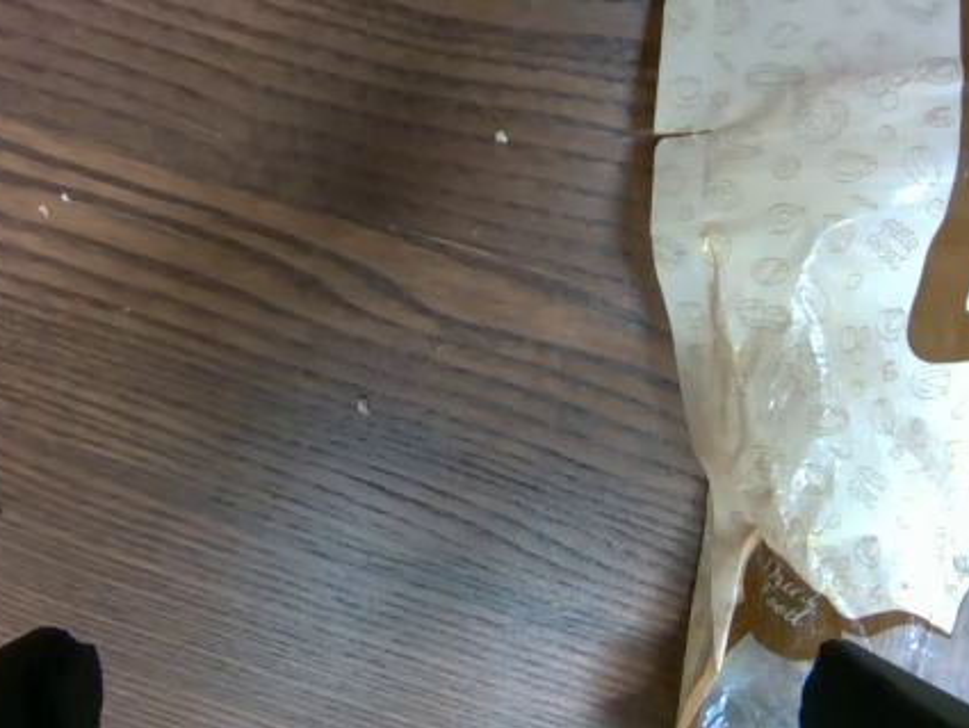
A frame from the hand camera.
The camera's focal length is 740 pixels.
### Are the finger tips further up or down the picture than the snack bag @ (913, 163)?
The finger tips are further down in the picture.

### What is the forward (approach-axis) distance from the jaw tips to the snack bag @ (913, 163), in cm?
4.6 centimetres in the pointing direction.

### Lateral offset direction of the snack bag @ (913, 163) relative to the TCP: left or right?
Right, I think.

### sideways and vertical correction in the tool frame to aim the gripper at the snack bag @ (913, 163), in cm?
It's 7.2 centimetres right and 5.7 centimetres up in the gripper's frame.

